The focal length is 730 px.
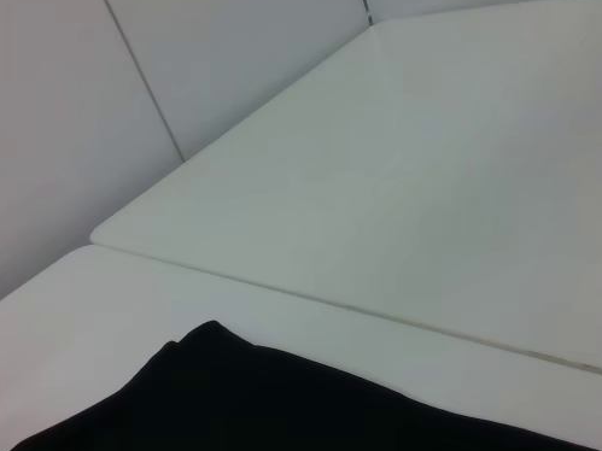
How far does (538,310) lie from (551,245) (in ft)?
0.227

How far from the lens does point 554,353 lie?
417 millimetres

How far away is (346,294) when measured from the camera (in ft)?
1.766

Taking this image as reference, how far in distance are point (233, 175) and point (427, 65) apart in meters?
0.274

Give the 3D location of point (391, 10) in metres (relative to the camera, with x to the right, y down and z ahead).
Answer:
(0.131, -0.313, 1.063)

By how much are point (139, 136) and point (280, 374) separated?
1.564 feet

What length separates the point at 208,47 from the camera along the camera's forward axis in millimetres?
917

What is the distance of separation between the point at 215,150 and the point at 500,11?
408mm

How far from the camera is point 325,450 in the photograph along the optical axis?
0.415 m

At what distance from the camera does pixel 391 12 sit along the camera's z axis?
42.01 inches

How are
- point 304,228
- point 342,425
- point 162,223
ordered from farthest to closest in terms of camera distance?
1. point 162,223
2. point 304,228
3. point 342,425

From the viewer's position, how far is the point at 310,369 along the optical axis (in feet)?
1.572

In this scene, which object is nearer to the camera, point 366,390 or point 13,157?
point 366,390

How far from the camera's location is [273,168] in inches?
31.08

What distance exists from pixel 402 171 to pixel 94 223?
0.386 metres

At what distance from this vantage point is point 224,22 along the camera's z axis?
926 millimetres

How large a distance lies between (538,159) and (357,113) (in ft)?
0.895

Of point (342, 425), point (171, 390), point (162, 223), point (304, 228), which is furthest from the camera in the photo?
point (162, 223)

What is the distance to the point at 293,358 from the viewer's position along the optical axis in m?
0.496

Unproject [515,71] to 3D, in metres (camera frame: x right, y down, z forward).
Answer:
(0.226, -0.162, 0.775)

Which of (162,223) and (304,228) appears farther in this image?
(162,223)

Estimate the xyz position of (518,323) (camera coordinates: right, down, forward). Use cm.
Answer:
(13.2, 6.0, 44.8)

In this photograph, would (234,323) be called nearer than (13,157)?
Yes
